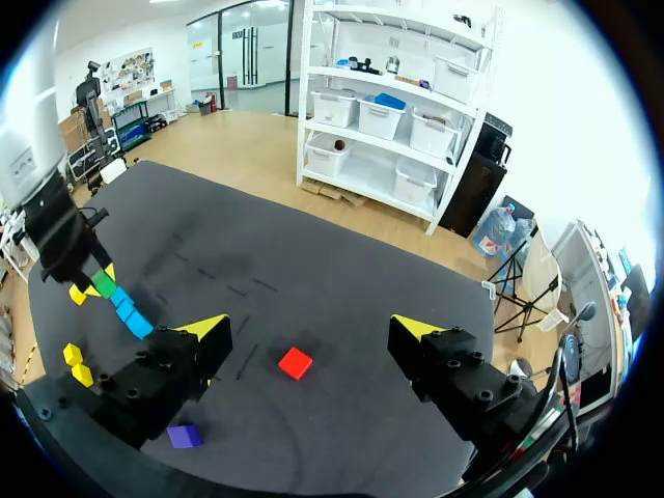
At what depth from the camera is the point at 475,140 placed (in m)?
0.922

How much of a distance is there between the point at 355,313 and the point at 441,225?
156.7cm

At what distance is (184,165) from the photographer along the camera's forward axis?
192.4cm

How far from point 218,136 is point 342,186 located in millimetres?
1933

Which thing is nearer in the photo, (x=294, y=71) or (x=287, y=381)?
(x=287, y=381)

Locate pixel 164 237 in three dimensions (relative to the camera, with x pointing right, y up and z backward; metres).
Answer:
(-0.322, 0.010, -0.379)

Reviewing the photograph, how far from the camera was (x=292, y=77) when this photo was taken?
102.91 inches

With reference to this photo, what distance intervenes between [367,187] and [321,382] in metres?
1.487

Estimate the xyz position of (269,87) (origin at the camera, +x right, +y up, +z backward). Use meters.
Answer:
(-0.780, 2.476, -2.824)

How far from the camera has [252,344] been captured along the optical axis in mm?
267

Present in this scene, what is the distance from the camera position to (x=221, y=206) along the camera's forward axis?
450 mm

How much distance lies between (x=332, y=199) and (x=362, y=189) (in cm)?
25.2

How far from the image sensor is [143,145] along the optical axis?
7.858 ft

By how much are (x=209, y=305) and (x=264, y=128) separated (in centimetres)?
287.6

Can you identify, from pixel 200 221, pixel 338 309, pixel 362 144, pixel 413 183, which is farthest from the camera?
pixel 362 144

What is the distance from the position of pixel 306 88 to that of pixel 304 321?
1.436 meters

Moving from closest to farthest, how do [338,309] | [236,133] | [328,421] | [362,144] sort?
[328,421]
[338,309]
[362,144]
[236,133]

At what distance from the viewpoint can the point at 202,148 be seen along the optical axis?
2178 mm

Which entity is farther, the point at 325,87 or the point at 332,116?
the point at 325,87

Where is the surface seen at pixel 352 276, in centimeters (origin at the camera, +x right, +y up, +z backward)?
(5.6, -5.7, -35.6)

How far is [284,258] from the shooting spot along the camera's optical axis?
370 mm

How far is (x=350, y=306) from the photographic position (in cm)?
31.9
